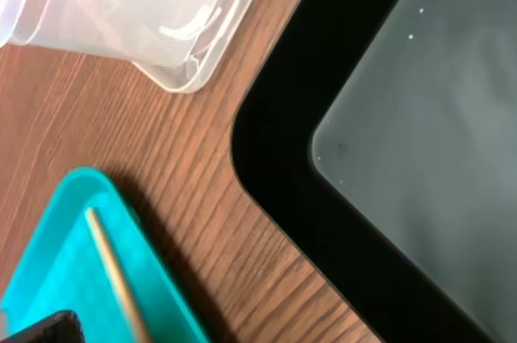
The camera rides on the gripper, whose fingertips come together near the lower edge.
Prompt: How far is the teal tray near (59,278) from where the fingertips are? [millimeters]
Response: 302

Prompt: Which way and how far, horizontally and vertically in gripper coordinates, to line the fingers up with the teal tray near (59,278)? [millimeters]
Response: left by 178, down by 142

